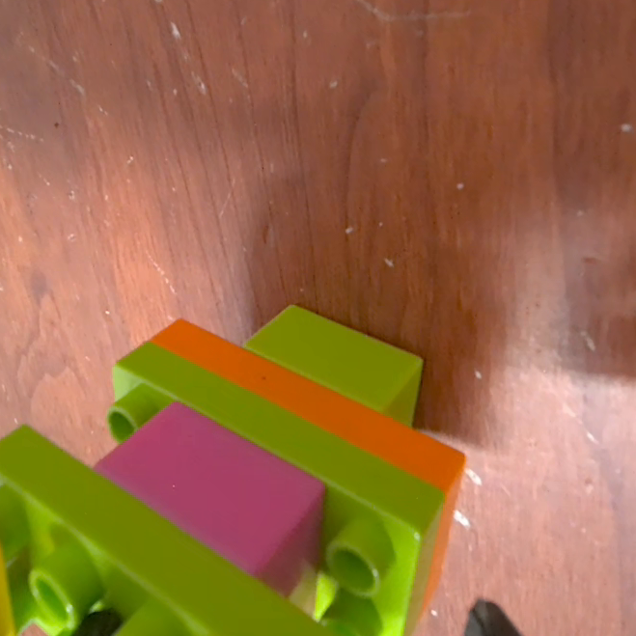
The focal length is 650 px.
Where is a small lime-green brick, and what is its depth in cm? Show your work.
Location: (339, 355)
Endpoints: (267, 323), (417, 393)
Size in pixels = √((417 − 267)² + (393 − 323)²) = 166 px
Physical size ≈ 3.3 cm
Distance from the camera = focal length × physical size ÷ size in pixels = 650 × 3.3 ÷ 166 = 12.9 cm
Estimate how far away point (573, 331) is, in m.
0.11
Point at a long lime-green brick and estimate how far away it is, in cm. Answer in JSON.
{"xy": [276, 429], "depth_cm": 10.7}
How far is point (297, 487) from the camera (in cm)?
9.9
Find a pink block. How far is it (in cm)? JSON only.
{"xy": [217, 489], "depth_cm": 9.7}
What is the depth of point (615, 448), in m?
0.12
